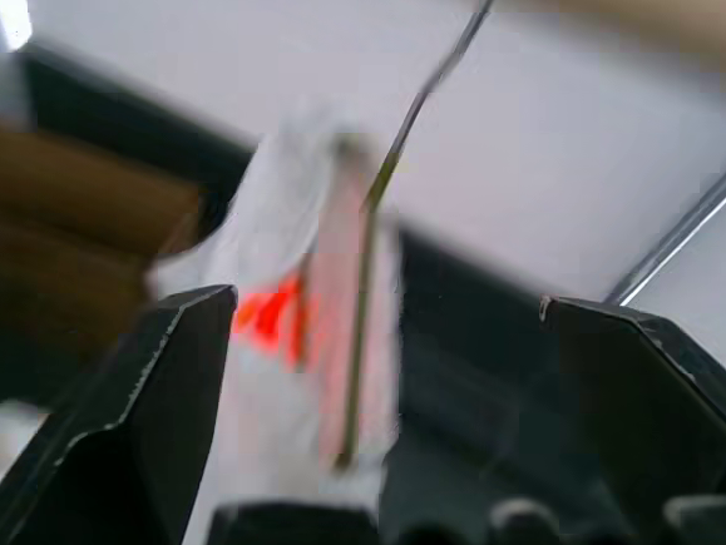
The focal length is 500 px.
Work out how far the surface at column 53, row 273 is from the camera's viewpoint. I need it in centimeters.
82.7

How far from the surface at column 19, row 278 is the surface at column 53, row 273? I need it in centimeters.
5.7

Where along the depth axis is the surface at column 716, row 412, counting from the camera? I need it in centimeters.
6.3

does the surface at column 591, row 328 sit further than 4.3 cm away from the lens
yes

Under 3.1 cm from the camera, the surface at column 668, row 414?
no

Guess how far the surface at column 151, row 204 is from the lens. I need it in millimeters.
863

